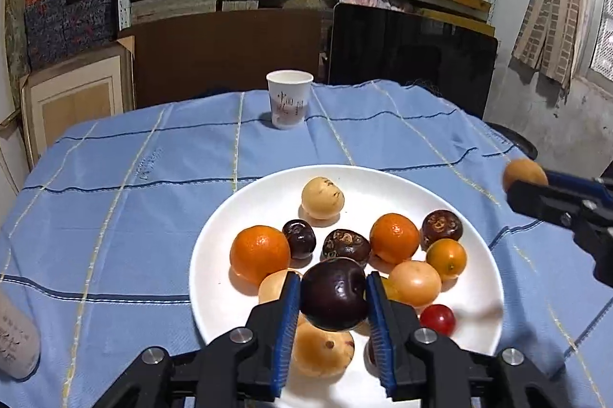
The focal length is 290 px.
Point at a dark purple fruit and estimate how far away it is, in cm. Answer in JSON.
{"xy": [334, 304], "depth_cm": 10.9}
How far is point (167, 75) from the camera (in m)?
0.996
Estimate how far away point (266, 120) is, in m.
0.469
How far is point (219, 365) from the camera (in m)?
0.063
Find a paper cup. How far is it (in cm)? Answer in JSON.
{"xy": [289, 87], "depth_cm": 40.0}
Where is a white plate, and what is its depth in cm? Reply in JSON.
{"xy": [353, 401], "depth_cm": 15.9}
